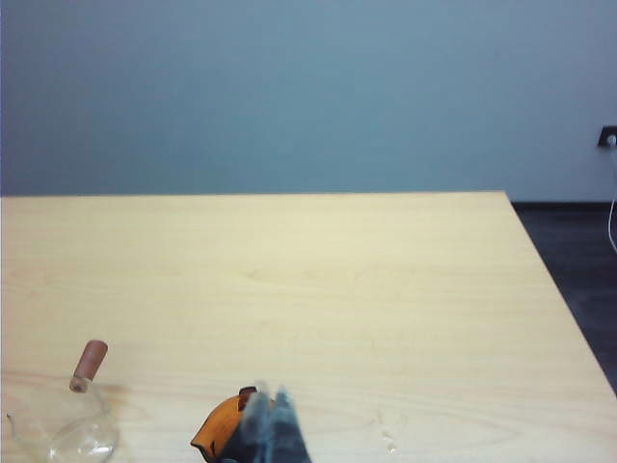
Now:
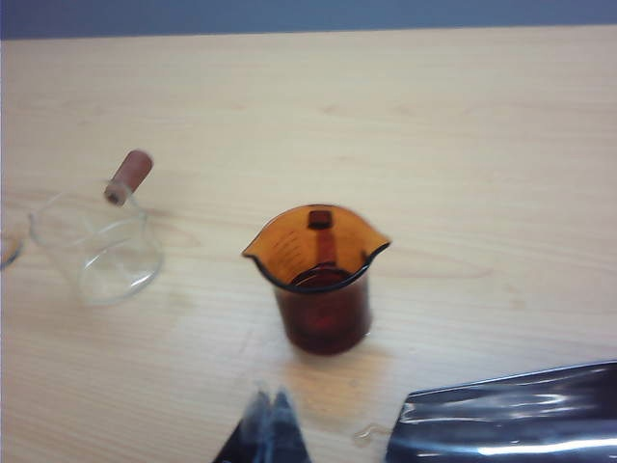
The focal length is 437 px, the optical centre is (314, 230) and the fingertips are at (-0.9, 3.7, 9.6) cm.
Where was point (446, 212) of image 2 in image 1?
[343, 370]
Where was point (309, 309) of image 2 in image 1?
out of view
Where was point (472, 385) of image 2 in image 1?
out of view
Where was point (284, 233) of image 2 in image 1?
[222, 419]
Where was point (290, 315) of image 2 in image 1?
out of view
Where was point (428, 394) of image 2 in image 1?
out of view
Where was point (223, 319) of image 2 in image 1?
out of view
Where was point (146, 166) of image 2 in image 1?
[102, 351]
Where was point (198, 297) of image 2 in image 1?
out of view
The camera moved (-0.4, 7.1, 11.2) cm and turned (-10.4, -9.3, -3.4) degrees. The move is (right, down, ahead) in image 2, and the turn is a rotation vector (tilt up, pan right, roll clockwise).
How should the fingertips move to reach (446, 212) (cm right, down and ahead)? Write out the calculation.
In image 1: (343, 370)
Lens distortion: small
With the camera's turn undone = (343, 370) rotated by (10.4, 9.3, 3.4) degrees = (407, 292)
Disparity in y = 292 - 212 = 80 px
Pixels from centre = 292 - 230 = 62 px
Depth = (focal length * move down - pixels from centre * move ahead) / disparity = (437 * 7.1 - 62 * 11.2) / 80 = (3102.7 - 694.4) / 80 = 2408.3 / 80 = 30.1 cm
Right of the camera = (x - centre x) * depth / focal length = (446 - 314) * 30.1 / 437 = 9.1 cm
Down from the camera = (y - centre y) * depth / focal length = (212 - 230) * 30.1 / 437 = -1.2 cm
Offset = (right, down, depth) - fingertips = (9.1, -1.2, 30.1) - (-0.9, 3.7, 9.6) = (10.0, -4.9, 20.5) cm
Would closing now pinch that exact spot? no
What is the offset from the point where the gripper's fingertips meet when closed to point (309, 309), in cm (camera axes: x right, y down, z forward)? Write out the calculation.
In image 1: out of view, so can't triangulate
Depth by eye ~ 20.7 cm
Right of the camera = (x - centre x) * depth / focal length = (309 - 314) * 20.7 / 437 = -0.2 cm
Down from the camera = (y - centre y) * depth / focal length = (309 - 230) * 20.7 / 437 = 3.7 cm
Offset = (right, down, depth) - fingertips = (-0.2, 3.7, 20.7) - (-0.9, 3.7, 9.6) = (0.7, 0.0, 11.1) cm
Would closing now pinch that exact spot? no
